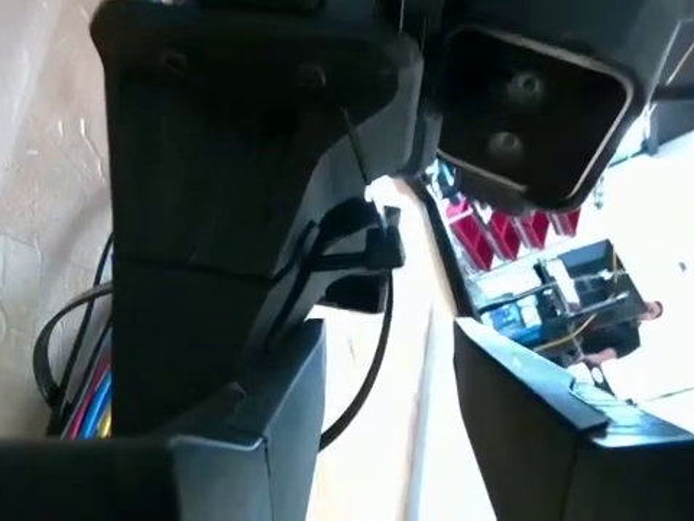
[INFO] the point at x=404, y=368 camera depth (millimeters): 357
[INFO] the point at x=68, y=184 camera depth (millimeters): 155
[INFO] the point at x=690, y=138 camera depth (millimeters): 3832
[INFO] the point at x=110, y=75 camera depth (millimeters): 83
